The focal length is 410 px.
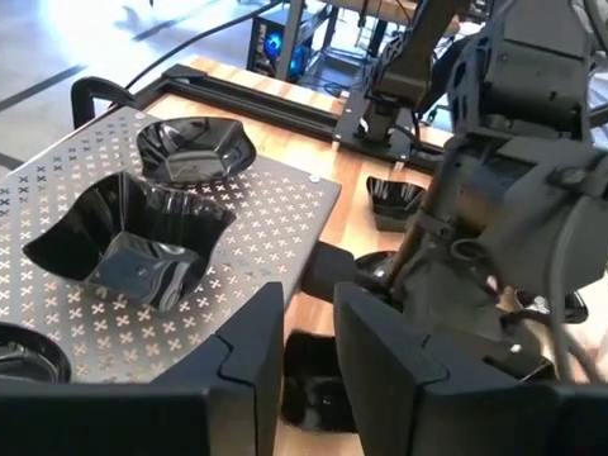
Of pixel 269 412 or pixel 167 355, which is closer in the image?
pixel 269 412

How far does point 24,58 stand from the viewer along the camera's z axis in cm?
235.0

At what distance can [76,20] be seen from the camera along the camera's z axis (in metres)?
2.938

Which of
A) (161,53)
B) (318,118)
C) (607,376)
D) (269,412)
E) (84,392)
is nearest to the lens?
(84,392)

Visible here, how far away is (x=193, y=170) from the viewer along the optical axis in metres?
0.307

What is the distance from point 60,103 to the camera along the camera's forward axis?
2.080 meters

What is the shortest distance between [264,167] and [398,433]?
29.8 centimetres

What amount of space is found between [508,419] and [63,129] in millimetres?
2257

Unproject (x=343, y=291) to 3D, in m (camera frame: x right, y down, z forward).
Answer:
(0.009, 0.016, 0.101)

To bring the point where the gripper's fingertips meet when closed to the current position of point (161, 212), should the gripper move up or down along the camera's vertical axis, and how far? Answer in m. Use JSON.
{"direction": "up", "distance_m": 0.030}

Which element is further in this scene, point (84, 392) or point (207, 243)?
point (207, 243)

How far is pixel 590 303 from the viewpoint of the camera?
526 millimetres

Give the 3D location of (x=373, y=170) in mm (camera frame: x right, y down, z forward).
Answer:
(105, -89, 645)

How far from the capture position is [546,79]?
0.214 metres

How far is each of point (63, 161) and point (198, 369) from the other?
0.291 m

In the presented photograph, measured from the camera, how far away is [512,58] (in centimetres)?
21.7

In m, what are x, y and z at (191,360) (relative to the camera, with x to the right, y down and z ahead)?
(-0.018, 0.021, 0.064)

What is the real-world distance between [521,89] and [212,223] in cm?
17.8

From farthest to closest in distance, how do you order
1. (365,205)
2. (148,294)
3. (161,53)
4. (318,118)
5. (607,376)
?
(161,53) > (318,118) > (365,205) > (607,376) > (148,294)

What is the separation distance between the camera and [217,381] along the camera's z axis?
0.189ft

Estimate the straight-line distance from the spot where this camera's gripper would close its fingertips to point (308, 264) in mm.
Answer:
182

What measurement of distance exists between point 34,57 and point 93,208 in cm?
284.9

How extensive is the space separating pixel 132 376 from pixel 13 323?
0.069 metres

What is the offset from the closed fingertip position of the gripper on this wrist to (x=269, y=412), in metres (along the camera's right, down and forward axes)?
(-0.008, 0.012, -0.040)

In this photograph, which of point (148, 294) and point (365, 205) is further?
point (365, 205)

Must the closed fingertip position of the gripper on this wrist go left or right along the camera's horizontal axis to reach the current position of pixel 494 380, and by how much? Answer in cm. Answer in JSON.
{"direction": "right", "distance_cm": 2.6}

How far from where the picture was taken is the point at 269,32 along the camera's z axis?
2.397 meters
